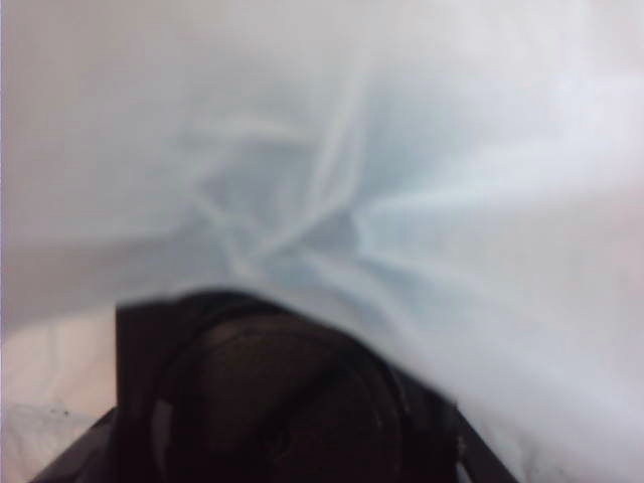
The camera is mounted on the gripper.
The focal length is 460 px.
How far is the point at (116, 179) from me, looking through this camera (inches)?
10.3 inches.
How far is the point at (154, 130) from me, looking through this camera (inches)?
10.2 inches.
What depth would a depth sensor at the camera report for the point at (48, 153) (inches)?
10.4 inches.
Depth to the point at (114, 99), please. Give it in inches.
10.4 inches.
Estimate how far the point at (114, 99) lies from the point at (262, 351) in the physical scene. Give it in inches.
8.3 inches.
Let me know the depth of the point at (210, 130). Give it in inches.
9.8 inches.
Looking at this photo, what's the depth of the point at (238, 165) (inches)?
9.7 inches.
